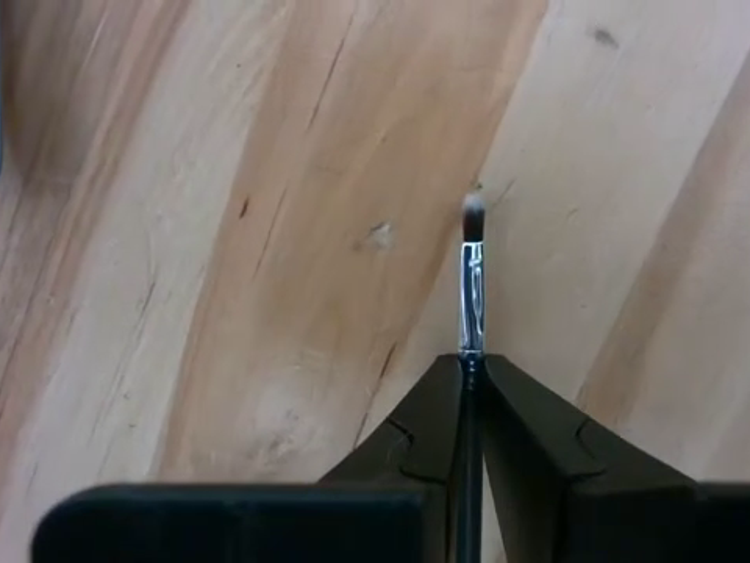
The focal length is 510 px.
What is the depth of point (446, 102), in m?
0.09
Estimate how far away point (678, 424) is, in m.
0.12
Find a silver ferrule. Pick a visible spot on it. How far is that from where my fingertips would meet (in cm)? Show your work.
Where the fingertips would meet: at (471, 375), depth ≈ 11.0 cm
Silver ferrule: at (471, 268), depth ≈ 9.9 cm
Ahead = object depth − fingertip depth = 9.9 − 11.0 = -1.1 cm
Right of the fingertips ≈ -0.1 cm
Down from the fingertips ≈ -2.3 cm
Total distance = √(ahead² + right² + down²) = √((-1.1)² + (-0.1)² + (-2.3)²) = 2.6 cm
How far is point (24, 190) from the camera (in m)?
0.08
